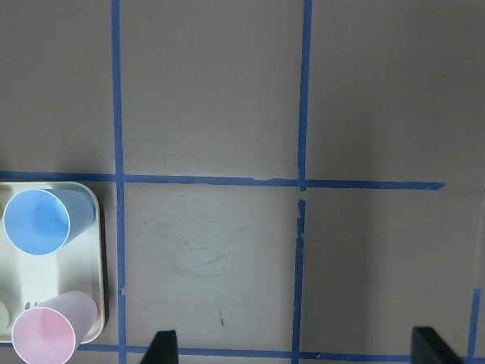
sideways move to the cup seen at [50, 329] - left by 280 millimeters
the cup seen at [50, 329] camera depth - 477 millimeters
